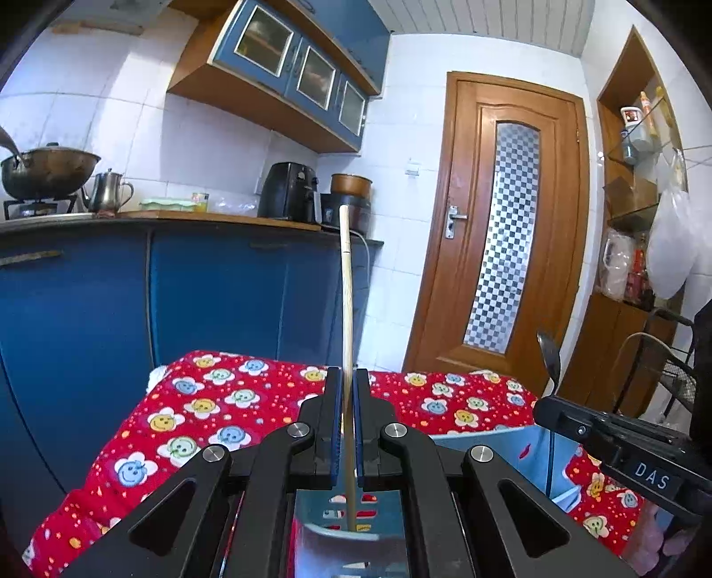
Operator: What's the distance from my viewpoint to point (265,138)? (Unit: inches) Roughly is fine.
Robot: 47 in.
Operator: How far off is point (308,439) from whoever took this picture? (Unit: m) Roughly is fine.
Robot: 0.08 m.
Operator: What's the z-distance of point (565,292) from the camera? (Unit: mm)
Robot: 1113 mm.
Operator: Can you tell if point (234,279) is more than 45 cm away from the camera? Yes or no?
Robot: Yes.
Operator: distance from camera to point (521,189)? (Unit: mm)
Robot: 1151 mm.
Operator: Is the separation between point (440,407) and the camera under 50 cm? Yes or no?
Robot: Yes.
